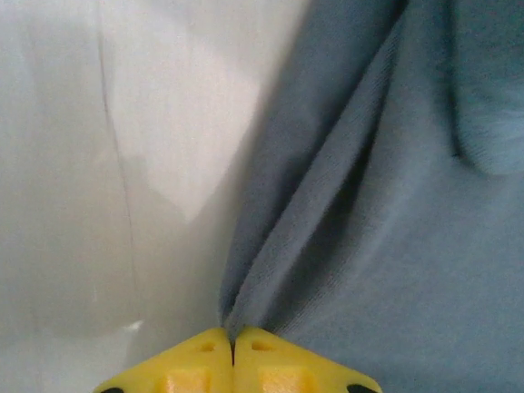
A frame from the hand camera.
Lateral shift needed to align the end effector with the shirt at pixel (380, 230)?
4.1 cm to the right

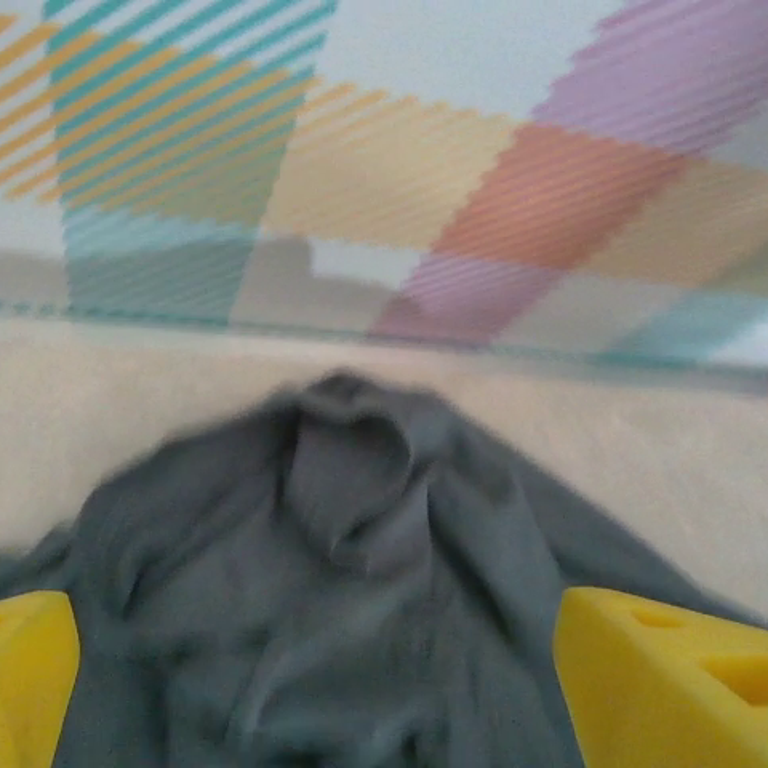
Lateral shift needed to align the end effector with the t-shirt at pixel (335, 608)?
1.2 cm to the right

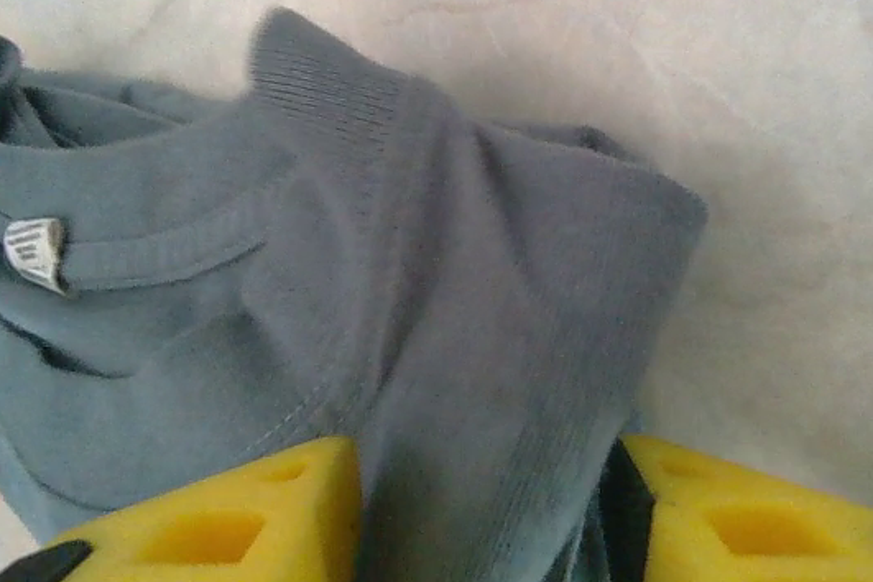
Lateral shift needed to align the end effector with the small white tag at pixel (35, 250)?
10.2 cm to the left

